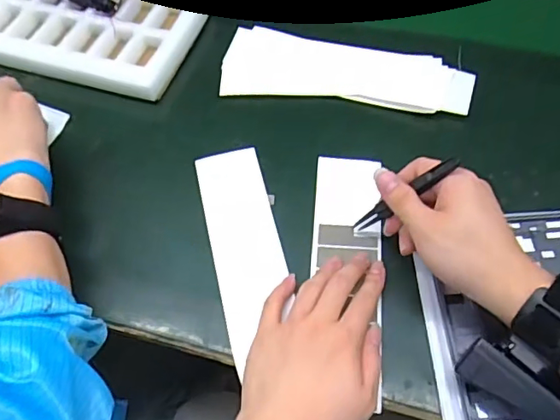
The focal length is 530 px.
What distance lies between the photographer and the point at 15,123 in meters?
0.430

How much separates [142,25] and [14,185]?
0.259m

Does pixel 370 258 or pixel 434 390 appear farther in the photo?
pixel 370 258

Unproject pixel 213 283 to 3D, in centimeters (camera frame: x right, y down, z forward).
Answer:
(-5.4, 6.1, 43.9)

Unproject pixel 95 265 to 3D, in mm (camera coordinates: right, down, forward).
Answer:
(-157, 47, 453)

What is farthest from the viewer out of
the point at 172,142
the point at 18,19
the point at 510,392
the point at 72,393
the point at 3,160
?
the point at 18,19

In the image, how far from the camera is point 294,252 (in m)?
0.451

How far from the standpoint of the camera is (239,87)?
547mm

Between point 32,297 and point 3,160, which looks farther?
point 3,160

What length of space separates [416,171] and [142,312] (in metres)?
0.243

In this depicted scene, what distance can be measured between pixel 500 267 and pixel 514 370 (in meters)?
0.068

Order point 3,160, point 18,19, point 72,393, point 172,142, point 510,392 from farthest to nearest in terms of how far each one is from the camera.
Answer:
1. point 18,19
2. point 172,142
3. point 3,160
4. point 510,392
5. point 72,393

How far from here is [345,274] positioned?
1.357ft

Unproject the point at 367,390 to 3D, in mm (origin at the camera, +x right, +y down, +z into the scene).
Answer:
(59, 123, 363)

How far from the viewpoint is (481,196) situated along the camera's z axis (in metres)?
0.374

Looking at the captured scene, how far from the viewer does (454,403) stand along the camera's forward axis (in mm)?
376

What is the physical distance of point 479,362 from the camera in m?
0.361

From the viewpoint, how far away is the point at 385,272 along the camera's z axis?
43.0cm

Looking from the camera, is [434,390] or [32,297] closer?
[32,297]

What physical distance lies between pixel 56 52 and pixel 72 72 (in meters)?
0.031

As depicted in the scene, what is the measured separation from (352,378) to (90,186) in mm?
292

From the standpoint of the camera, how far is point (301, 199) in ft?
1.561

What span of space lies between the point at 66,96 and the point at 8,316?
297 millimetres
